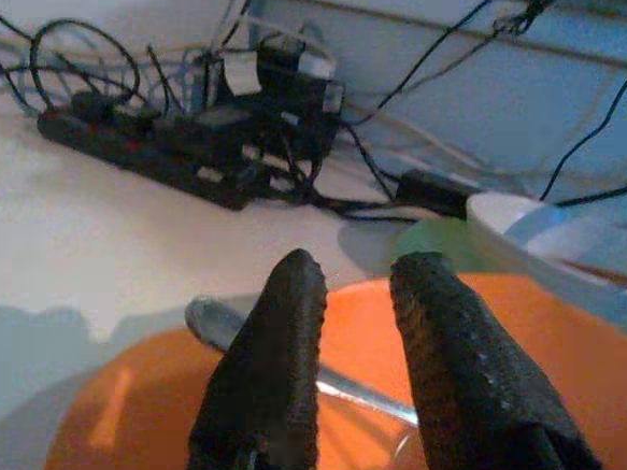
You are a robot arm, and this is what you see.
Would you say the point at 552,150 is behind the point at 175,79, depth-wise, from the camera's view? Answer: No.
Tell me the distance from the viewpoint to the point at 219,58. Give it in millimeters. Number only. Answer: 553
Which one is more distant from the lens: the point at 419,381 or the point at 283,228? Answer: point at 283,228
How far apart are the point at 552,150 and the point at 608,304 in real space, point to point in millimeters? Number only. Answer: 268
Tell me the distance from the camera to the point at 608,304. Give it in millimeters. Number only. Answer: 255
Looking at this photo, what's the depth of the point at 507,372 in millimeters? Number only. Answer: 60
